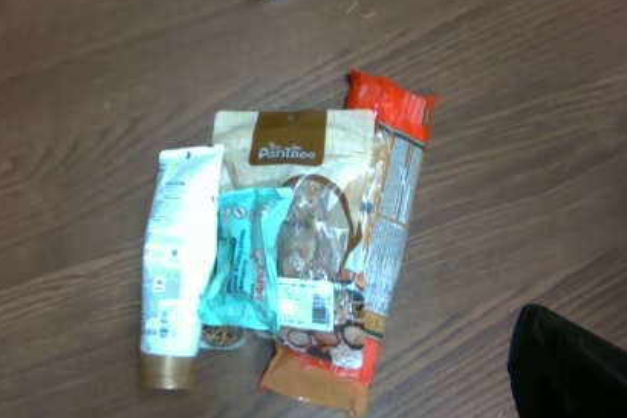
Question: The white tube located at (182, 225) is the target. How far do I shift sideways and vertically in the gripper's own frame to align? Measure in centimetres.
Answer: Move 5.2 centimetres to the left and 18.2 centimetres down.

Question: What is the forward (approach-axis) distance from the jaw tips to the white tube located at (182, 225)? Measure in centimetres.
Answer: About 30.7 centimetres.

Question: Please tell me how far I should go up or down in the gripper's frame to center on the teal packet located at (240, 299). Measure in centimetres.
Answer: Go 22.2 centimetres down.

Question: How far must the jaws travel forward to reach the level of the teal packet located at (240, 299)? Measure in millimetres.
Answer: Around 255 millimetres forward.

